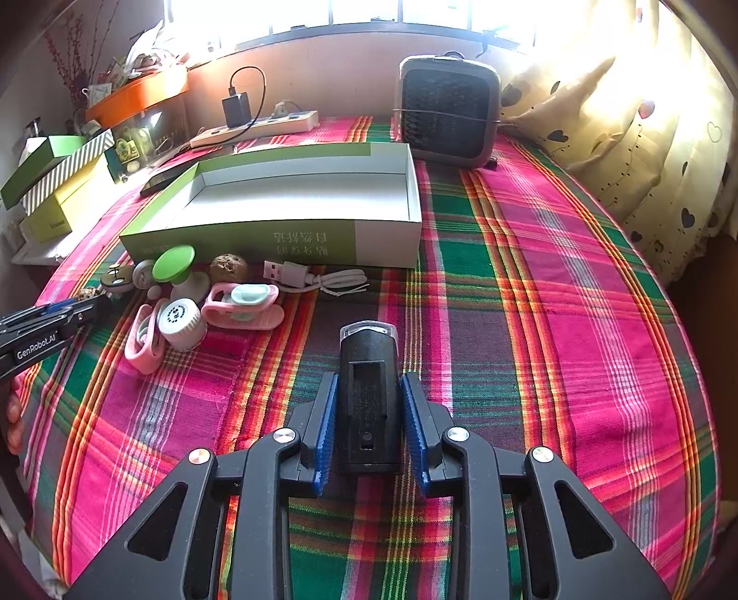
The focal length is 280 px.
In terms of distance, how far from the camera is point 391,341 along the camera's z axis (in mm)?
124

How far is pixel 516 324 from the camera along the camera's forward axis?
150 millimetres

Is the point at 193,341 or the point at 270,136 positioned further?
the point at 270,136

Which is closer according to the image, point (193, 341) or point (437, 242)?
point (193, 341)

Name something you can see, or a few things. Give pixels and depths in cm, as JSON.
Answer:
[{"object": "black clip-on light", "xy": [368, 397], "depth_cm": 10.7}]

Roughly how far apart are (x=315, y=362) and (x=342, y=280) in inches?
1.95

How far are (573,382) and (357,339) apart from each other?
121 mm

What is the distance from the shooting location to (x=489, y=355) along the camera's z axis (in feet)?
0.454

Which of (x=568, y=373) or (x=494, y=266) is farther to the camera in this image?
(x=494, y=266)

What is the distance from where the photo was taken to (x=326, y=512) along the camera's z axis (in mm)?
93

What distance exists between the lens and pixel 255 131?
15.93 inches

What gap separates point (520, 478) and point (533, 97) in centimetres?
58.0

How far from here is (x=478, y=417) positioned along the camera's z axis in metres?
0.118

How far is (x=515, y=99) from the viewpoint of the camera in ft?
1.189

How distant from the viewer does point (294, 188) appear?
252 mm

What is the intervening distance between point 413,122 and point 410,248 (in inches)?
7.74

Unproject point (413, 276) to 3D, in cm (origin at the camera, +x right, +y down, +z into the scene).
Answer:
(2.9, -2.1, 17.5)

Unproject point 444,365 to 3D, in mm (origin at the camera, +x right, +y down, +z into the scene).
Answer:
(38, 28, 136)
